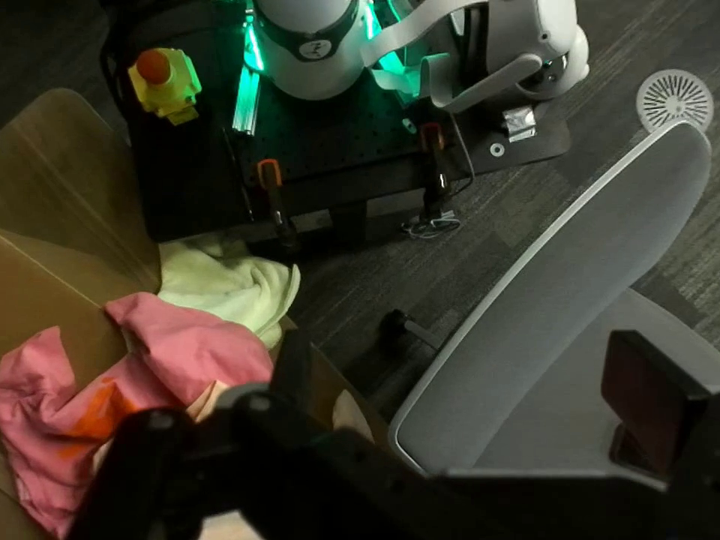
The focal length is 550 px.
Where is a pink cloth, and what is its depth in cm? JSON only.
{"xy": [199, 349], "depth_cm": 53.2}
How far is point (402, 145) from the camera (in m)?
0.75
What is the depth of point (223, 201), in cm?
75.5
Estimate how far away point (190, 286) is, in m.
0.82
